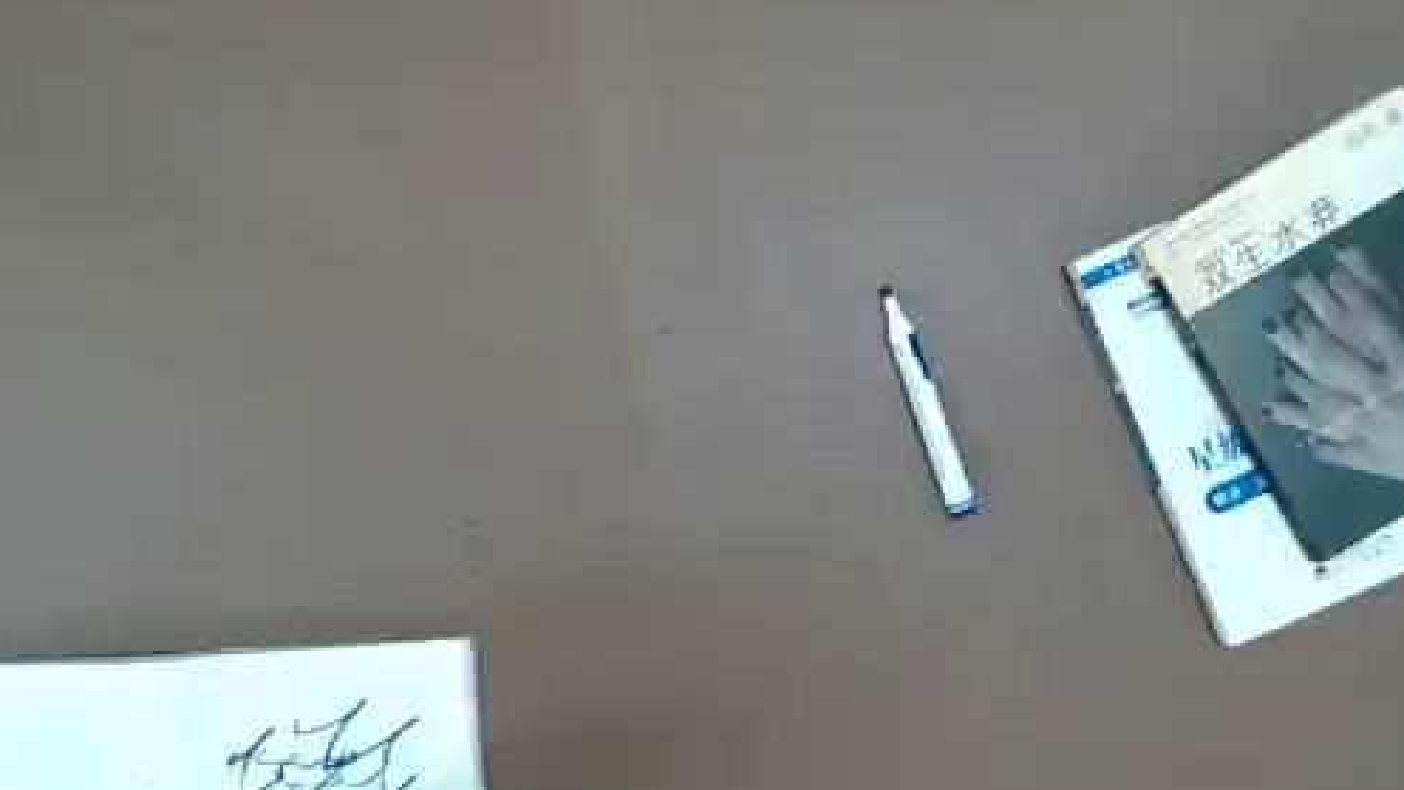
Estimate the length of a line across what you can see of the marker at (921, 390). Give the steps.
Physical span ≈ 13.6 cm
Opposite edges: (885, 285), (963, 513)
Span in the image = √((963 - 885)² + (513 - 285)²) = 241 px
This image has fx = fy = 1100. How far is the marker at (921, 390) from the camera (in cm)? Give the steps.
Distance from the camera = focal length × physical span / span in the image = 1100 × 13.6 / 241 = 62.1 cm
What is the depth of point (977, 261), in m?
0.623
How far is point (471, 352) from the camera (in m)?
0.623
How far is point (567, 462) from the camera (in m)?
0.626
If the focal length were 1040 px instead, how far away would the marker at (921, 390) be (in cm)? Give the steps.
Distance from the camera = focal length × physical span / span in the image = 1040 × 13.6 / 241 = 58.7 cm
